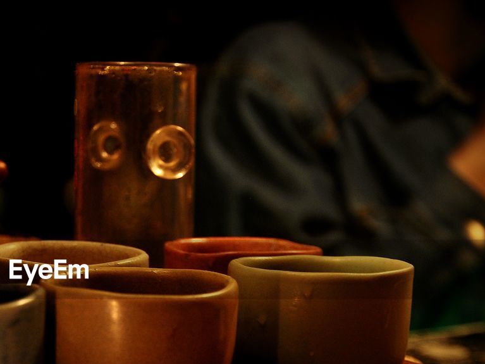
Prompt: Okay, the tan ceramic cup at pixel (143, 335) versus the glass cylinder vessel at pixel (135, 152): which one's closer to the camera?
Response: tan ceramic cup

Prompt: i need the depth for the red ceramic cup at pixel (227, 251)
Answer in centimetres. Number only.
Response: 55.6

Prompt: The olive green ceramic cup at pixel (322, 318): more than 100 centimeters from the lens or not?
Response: No

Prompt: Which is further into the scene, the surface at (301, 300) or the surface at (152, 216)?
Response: surface at (152, 216)

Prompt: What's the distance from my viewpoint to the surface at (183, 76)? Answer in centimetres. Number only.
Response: 59.5

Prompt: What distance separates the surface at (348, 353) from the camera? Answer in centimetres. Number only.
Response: 47.9

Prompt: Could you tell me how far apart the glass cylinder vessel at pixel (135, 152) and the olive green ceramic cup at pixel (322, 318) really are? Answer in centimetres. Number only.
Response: 14.8

